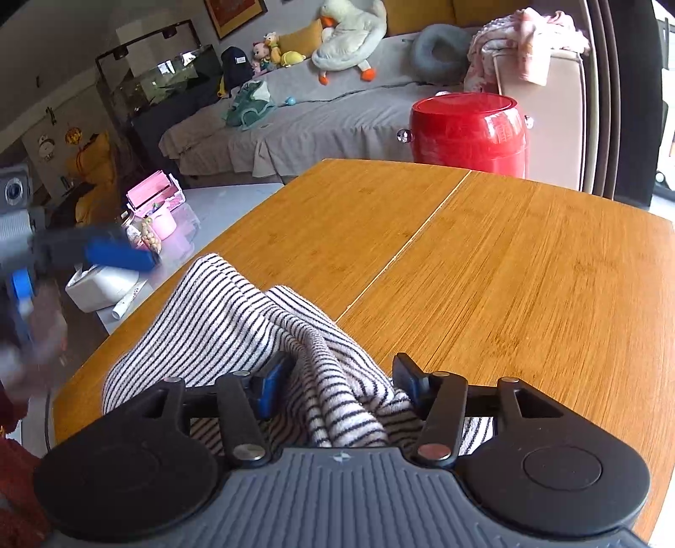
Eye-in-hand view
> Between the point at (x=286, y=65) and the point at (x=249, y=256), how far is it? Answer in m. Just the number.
2.02
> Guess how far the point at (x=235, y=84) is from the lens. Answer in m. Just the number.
2.09
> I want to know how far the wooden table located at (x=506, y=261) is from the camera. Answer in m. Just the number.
0.24
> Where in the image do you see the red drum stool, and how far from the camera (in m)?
(x=468, y=130), 0.50 m
